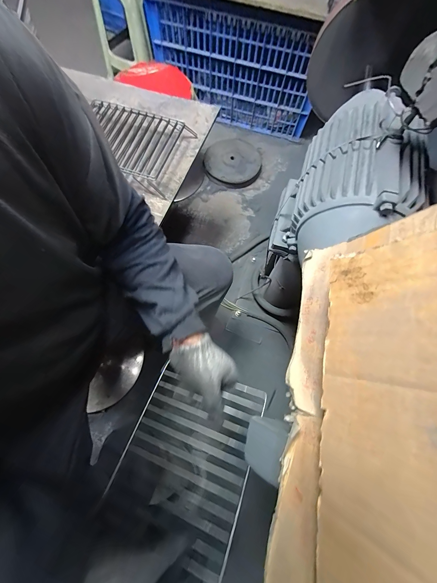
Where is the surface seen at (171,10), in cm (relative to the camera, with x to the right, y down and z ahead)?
(-19.1, -114.7, 98.8)

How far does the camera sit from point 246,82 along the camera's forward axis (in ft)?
3.755

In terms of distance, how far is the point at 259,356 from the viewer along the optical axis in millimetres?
925

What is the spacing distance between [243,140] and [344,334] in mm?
1357

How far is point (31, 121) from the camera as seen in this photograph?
0.200 meters

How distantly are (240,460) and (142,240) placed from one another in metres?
0.361

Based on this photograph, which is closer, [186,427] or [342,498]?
[342,498]

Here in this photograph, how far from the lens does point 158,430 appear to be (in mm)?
382

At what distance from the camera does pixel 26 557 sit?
0.867 ft

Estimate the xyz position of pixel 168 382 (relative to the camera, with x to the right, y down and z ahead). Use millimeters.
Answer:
(-88, 158, 421)

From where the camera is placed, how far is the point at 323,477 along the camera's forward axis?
17.9 centimetres

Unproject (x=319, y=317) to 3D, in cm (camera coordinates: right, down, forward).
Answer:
(10.9, 2.8, 26.0)

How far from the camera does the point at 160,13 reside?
39.81 inches

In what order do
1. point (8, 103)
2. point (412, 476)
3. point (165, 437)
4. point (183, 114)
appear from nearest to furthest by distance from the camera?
point (412, 476), point (8, 103), point (165, 437), point (183, 114)

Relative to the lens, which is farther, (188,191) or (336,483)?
(188,191)

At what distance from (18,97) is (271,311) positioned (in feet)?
2.795

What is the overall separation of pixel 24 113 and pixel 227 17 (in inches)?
48.79

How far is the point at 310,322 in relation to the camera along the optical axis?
0.886 feet

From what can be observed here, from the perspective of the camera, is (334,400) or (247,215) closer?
(334,400)

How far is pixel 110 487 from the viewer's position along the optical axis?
1.105 ft

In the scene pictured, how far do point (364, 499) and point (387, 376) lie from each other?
78 mm

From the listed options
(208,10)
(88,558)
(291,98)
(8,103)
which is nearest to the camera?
(8,103)

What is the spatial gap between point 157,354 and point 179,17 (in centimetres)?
138.6
